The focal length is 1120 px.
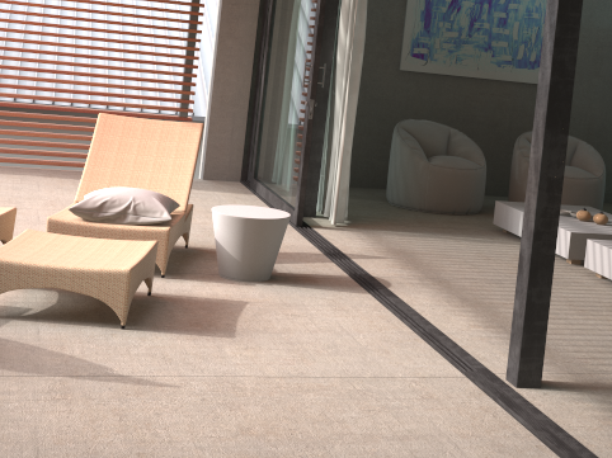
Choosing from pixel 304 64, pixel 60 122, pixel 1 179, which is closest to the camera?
pixel 304 64

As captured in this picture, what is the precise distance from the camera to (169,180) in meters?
7.47

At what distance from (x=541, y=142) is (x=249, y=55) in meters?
6.40

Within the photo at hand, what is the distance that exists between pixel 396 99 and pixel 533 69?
5.09 ft

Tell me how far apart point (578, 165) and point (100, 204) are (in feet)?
18.1

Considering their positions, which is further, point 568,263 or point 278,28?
point 278,28

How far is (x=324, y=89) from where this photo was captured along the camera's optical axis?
9.14 metres

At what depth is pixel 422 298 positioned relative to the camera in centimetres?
672

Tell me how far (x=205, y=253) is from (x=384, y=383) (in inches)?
108

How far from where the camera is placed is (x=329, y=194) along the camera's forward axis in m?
9.27

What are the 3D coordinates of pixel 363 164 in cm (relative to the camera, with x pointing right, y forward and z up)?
(58, 1146, 65)

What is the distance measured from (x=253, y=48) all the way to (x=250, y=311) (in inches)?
208

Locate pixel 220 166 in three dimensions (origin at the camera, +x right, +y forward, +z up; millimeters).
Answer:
(-829, 11132, 613)

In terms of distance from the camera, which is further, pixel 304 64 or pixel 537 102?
pixel 304 64

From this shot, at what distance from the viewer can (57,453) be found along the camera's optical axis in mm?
4041

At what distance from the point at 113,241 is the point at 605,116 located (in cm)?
726

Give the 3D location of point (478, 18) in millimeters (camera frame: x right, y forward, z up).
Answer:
(1773, 11411, 2170)

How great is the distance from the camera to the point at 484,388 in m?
5.07

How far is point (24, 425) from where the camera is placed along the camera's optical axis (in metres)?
4.28

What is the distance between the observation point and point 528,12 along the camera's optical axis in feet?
37.8

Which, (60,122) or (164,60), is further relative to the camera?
(164,60)

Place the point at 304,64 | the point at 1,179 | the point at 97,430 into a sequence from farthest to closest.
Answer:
the point at 1,179, the point at 304,64, the point at 97,430

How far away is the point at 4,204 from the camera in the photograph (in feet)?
28.6
